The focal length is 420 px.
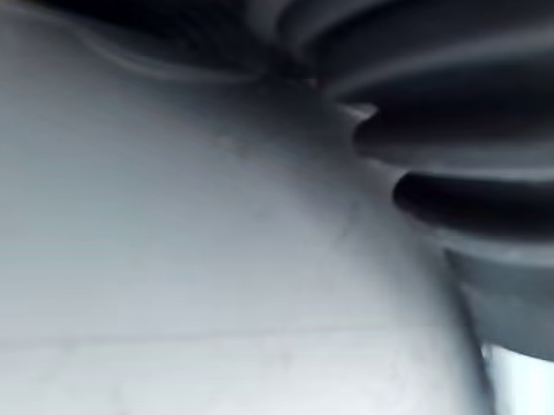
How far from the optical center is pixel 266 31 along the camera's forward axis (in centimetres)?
7.5

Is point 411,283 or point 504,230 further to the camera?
point 411,283

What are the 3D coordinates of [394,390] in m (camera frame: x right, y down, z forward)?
(0.023, 0.036, 0.080)

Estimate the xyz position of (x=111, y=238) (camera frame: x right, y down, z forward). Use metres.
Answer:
(-0.024, 0.005, 0.065)

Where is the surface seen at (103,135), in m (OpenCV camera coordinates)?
(-0.027, -0.011, 0.071)

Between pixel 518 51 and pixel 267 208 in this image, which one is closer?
pixel 518 51

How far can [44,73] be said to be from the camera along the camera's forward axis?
0.232 feet

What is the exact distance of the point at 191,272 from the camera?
69 millimetres

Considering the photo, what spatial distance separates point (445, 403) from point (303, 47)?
76 millimetres

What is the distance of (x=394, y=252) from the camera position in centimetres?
8.7

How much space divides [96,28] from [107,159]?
2.6 cm

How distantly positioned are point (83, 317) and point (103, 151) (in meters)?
0.026

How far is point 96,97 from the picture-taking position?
0.072 m

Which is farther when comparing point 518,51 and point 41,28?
point 41,28

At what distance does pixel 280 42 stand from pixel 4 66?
4.3 cm

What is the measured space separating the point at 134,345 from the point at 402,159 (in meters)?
0.048

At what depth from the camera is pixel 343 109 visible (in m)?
0.093

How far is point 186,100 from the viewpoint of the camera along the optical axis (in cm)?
7.8

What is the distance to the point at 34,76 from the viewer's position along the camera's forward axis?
0.070 m

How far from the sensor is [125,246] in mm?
65
